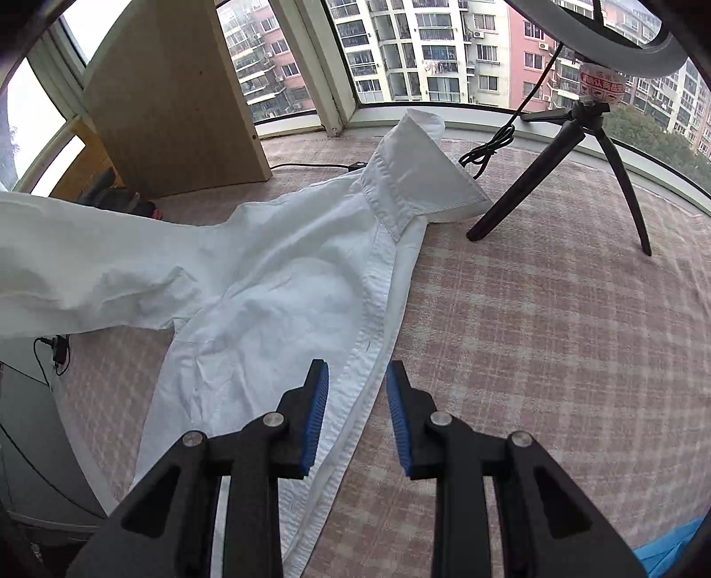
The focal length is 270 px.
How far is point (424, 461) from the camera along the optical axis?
0.063 meters

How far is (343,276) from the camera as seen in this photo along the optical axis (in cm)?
23.1

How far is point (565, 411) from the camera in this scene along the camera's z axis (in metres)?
0.136

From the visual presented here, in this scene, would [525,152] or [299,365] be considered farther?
[525,152]

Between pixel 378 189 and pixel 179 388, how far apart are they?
279 mm

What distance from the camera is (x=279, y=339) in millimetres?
217

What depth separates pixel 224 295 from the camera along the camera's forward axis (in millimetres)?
259

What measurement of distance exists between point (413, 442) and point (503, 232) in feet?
0.692

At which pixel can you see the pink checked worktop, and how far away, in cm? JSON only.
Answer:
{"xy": [556, 334], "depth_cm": 16.4}

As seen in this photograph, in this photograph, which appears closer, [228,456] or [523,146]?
[228,456]

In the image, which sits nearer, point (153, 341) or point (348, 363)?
point (348, 363)

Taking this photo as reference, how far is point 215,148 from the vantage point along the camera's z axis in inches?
12.78

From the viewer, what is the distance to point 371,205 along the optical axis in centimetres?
25.4

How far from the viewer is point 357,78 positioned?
0.349 meters

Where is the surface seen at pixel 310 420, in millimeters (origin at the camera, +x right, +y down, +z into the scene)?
(-15, 40, 81)

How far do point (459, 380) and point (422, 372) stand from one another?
26 millimetres

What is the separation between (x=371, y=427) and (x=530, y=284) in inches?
6.42

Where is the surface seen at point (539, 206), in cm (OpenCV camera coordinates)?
(18.4, -8.8, 21.8)
